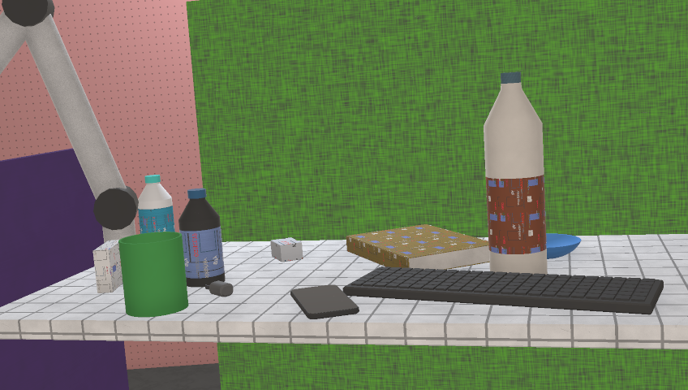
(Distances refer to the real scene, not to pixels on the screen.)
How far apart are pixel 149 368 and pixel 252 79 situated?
2.280 meters

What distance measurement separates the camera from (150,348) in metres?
3.918

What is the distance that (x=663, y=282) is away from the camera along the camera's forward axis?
117.0 centimetres

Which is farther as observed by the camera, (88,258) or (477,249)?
(88,258)

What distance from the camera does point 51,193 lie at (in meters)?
1.620

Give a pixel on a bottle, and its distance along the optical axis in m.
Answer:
(201, 240), 1.362 m

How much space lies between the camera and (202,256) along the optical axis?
1.365 metres

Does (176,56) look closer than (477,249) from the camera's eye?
No

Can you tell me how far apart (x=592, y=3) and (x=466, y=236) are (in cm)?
66.5

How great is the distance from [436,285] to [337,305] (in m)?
0.148

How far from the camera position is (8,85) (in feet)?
12.286

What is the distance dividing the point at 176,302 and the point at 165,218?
1.532ft

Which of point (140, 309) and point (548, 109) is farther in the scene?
point (548, 109)

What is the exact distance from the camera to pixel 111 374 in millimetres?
1812

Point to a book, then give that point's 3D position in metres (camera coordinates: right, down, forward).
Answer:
(419, 248), at (0.127, 0.089, 1.418)

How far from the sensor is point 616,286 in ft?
3.746

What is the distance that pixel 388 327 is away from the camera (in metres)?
1.103

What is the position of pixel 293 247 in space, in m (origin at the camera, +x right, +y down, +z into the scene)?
(-0.092, 0.094, 1.525)

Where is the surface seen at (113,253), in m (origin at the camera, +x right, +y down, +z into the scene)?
(-0.380, 0.096, 1.391)
